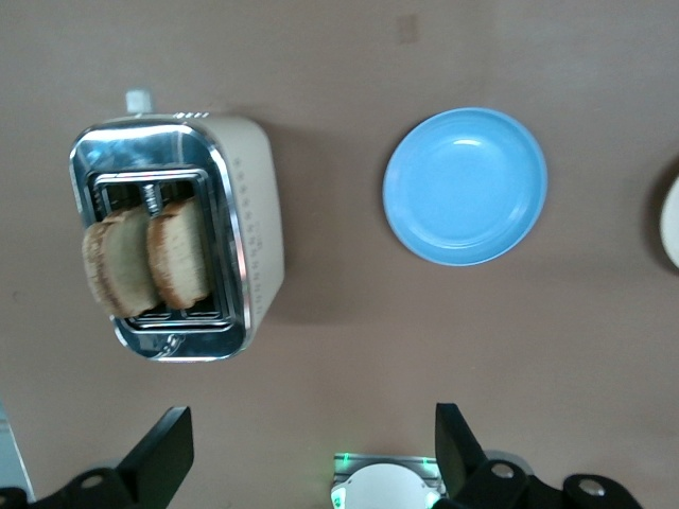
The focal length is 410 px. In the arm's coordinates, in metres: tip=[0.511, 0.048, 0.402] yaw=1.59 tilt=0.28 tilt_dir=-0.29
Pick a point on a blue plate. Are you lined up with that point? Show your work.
Blue plate: pixel (465, 179)
Where the gripper would land: (360, 199)
Error right in the picture ≈ 0.134 m
Error up in the picture ≈ 0.028 m
Picture right, in the arm's axes = (cos(yaw), sin(yaw)) = (cos(1.59), sin(1.59)) = (-0.019, 1.000)
Picture up, in the arm's axes = (-sin(yaw), cos(yaw)) = (-1.000, -0.019)
Move = error right · picture right + error up · picture up = 0.134 · (-0.019, 1.000) + 0.028 · (-1.000, -0.019) = (-0.031, 0.133) m
Goal = tip + move = (0.511, 0.048) + (-0.031, 0.133) = (0.480, 0.181) m
Length of the move = √((-0.031)² + 0.133²) = 0.137 m
Lined up (within 0.02 m)? 0.137 ≥ 0.02, so no
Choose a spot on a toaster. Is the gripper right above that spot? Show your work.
Toaster: pixel (152, 161)
Where the gripper would land: (360, 199)
Error right in the picture ≈ -0.178 m
Error up in the picture ≈ 0.074 m
Picture right, in the arm's axes = (cos(yaw), sin(yaw)) = (cos(1.59), sin(1.59)) = (-0.019, 1.000)
Picture up, in the arm's axes = (-sin(yaw), cos(yaw)) = (-1.000, -0.019)
Move = error right · picture right + error up · picture up = -0.178 · (-0.019, 1.000) + 0.074 · (-1.000, -0.019) = (-0.071, -0.179) m
Goal = tip + move = (0.511, 0.048) + (-0.071, -0.179) = (0.440, -0.131) m
Length of the move = √((-0.071)² + (-0.179)²) = 0.193 m
Lined up (within 0.02 m)? 0.193 ≥ 0.02, so no
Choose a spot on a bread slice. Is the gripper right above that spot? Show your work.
Bread slice: pixel (114, 244)
Where the gripper would land: (360, 199)
Error right in the picture ≈ -0.211 m
Error up in the picture ≈ 0.005 m (measured in the arm's xy plane; from this camera angle, the point appears below the landing spot)
Picture right, in the arm's axes = (cos(yaw), sin(yaw)) = (cos(1.59), sin(1.59)) = (-0.019, 1.000)
Picture up, in the arm's axes = (-sin(yaw), cos(yaw)) = (-1.000, -0.019)
Move = error right · picture right + error up · picture up = -0.211 · (-0.019, 1.000) + 0.005 · (-1.000, -0.019) = (-0.001, -0.211) m
Goal = tip + move = (0.511, 0.048) + (-0.001, -0.211) = (0.510, -0.163) m
Length of the move = √((-0.001)² + (-0.211)²) = 0.211 m
Lined up (within 0.02 m)? 0.211 ≥ 0.02, so no
